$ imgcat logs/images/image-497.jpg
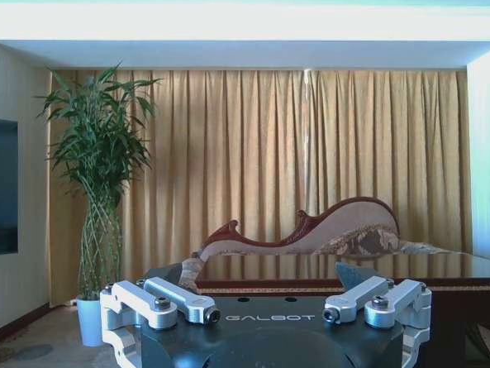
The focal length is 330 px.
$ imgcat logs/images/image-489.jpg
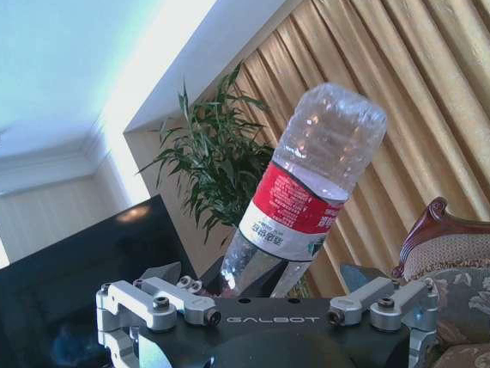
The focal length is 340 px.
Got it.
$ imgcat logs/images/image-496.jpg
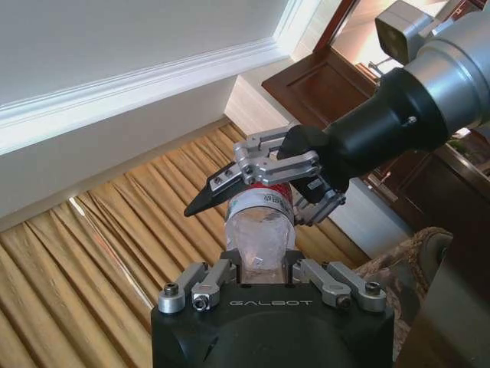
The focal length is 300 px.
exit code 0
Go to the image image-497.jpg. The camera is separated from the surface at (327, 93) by 3.3 metres.
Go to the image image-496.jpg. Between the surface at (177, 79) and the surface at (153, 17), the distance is 0.4 metres.
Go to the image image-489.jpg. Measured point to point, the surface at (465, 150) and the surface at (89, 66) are 2.3 metres apart.
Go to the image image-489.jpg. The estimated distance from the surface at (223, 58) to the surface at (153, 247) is 1.4 metres.
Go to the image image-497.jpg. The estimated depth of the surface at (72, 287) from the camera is 3.2 metres.
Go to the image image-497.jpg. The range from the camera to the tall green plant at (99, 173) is 2.4 metres.
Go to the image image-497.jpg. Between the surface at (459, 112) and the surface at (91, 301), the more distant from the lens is the surface at (459, 112).
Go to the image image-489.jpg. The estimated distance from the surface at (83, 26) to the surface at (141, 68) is 0.5 metres.
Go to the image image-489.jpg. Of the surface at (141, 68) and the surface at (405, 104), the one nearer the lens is the surface at (405, 104).
